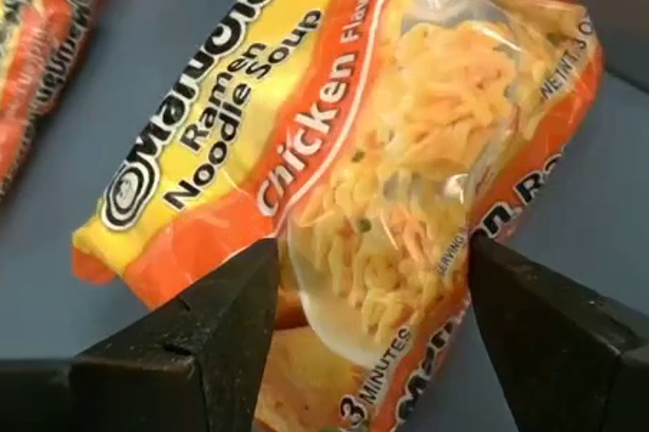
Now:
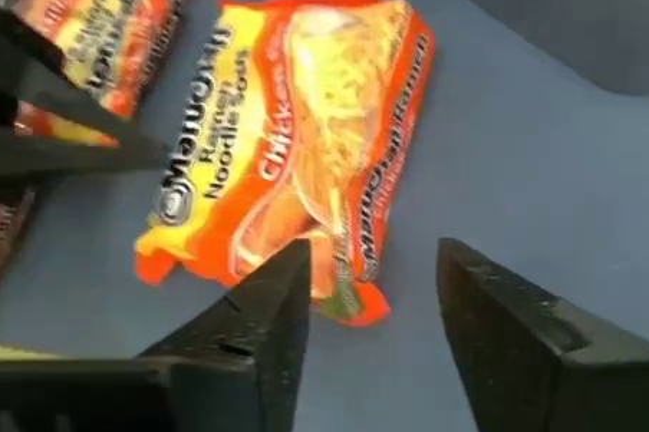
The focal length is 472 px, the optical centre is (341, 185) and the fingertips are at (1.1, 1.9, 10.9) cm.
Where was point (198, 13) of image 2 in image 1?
[116, 24]
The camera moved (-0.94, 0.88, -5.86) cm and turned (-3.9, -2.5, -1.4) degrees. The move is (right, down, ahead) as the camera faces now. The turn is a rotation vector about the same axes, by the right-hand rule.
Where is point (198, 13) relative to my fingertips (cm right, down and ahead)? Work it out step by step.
In image 1: (116, 24)
Lens distortion: small
Without the rotation = (116, 24) rotated by (3.9, 2.5, 1.4) degrees = (140, -14)
Disparity in x = 140 - 198 = -58 px
Pixels from centre = 140 - 341 = -201 px
Depth = (focal length * move right - pixels from centre * move ahead) / disparity = (472 * (-0.94) - (-201) * (-5.86)) / (-58) = (-443.68 - 1177.86) / (-58) = -1621.54 / (-58) = 28.0 cm
Right of the camera = (x - centre x) * depth / focal length = (198 - 341) * 28.0 / 472 = -8.5 cm
Down from the camera = (y - centre y) * depth / focal length = (13 - 185) * 28.0 / 472 = -10.2 cm
Offset = (right, down, depth) - fingertips = (-8.5, -10.2, 28.0) - (1.1, 1.9, 10.9) = (-9.6, -12.1, 17.1) cm
Between the fingers? no
